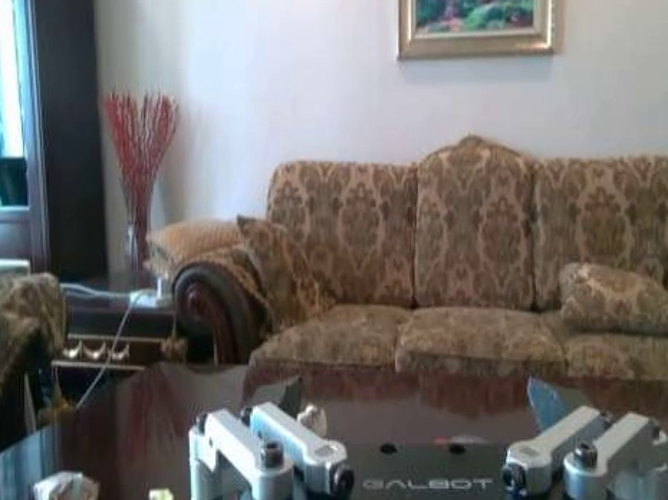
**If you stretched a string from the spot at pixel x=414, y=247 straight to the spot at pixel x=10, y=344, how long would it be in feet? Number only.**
4.9

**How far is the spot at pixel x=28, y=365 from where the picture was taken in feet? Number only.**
4.7

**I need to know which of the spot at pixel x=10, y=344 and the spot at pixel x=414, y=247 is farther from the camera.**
spot at pixel x=414, y=247

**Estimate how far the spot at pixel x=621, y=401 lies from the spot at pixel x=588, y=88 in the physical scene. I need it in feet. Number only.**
5.3

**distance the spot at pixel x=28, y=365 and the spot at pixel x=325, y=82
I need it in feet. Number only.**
5.5

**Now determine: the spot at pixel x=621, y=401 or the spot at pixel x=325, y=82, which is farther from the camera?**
spot at pixel x=325, y=82

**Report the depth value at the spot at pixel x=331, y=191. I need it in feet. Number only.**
7.5

